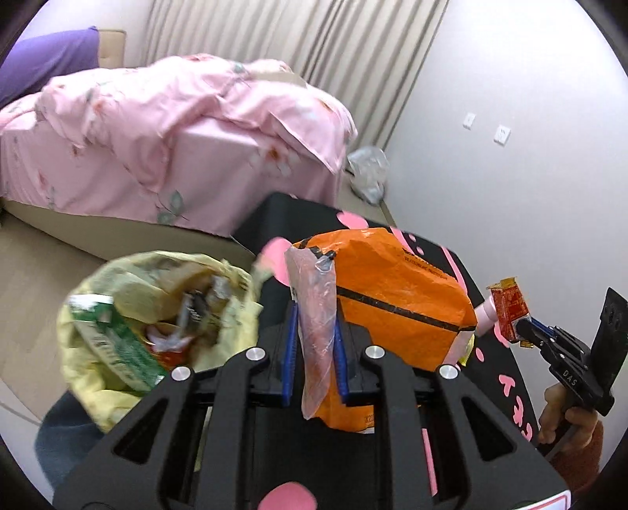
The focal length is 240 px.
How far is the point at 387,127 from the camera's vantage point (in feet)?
6.59

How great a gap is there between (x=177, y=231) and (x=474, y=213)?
3.934 feet

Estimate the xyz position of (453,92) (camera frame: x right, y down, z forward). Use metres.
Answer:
(0.943, -1.047, 1.133)

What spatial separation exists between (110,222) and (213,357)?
0.66m

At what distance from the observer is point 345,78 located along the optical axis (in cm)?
173.0

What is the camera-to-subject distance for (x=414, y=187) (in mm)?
1521

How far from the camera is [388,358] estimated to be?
0.07 metres

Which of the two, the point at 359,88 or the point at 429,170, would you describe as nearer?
the point at 429,170

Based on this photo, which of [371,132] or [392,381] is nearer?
[392,381]

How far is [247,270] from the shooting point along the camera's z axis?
2.184ft

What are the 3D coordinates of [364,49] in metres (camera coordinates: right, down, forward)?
(0.465, -1.768, 1.531)

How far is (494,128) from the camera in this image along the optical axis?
2.640ft

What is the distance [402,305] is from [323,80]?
222.4 centimetres

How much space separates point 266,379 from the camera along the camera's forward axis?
0.07 m

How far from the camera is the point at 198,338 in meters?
0.25

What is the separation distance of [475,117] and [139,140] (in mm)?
1472

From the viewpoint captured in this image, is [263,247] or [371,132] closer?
[263,247]

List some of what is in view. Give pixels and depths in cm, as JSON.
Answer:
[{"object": "orange plastic bag", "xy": [396, 298], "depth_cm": 13.2}, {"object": "yellow trash bag", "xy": [157, 314], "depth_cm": 23.8}, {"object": "red wrapper", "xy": [510, 314], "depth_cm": 18.9}]
